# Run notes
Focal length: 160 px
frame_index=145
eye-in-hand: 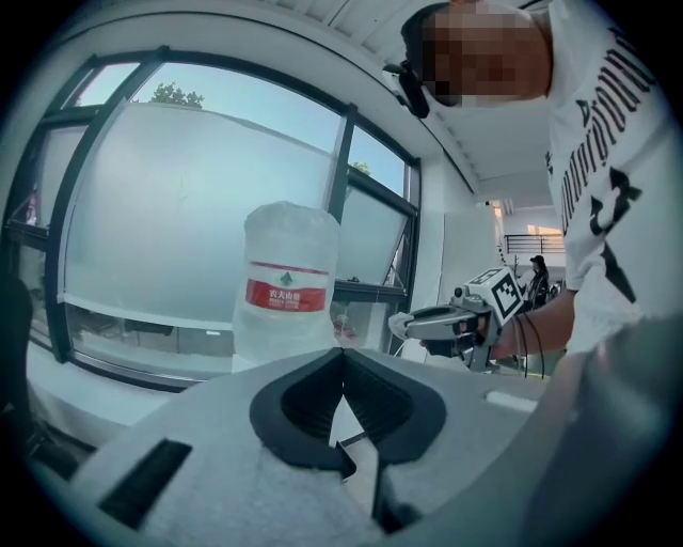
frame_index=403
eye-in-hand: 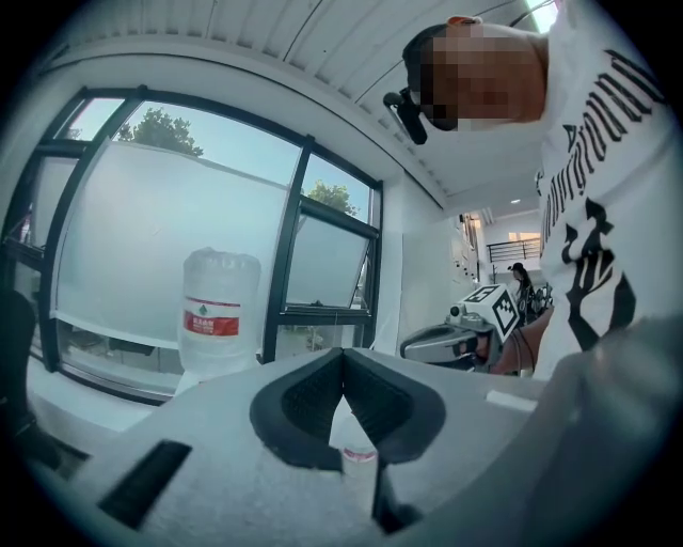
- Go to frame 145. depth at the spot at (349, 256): 49.4 inches.
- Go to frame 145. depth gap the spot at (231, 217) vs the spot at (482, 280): 20.7 inches.
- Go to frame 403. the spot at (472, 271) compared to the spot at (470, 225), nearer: The spot at (472, 271).
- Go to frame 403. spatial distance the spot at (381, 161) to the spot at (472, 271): 57.9 inches.
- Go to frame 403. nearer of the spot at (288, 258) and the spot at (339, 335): The spot at (288, 258).
